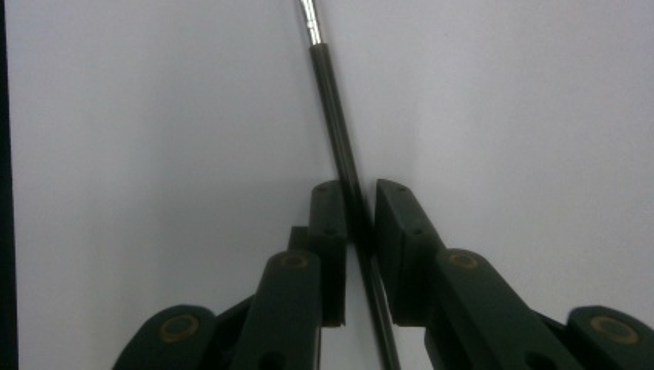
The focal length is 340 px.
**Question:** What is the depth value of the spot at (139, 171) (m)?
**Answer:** Looks like 0.113 meters.

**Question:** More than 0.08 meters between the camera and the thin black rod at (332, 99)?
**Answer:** yep

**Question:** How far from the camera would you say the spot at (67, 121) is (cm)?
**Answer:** 11.0 centimeters from the camera.

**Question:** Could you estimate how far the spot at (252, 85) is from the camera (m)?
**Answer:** 0.107 meters from the camera.

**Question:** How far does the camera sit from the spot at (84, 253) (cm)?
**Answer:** Somewhere near 11.8 centimeters.

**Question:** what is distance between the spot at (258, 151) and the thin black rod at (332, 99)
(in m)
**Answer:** About 0.030 meters apart.

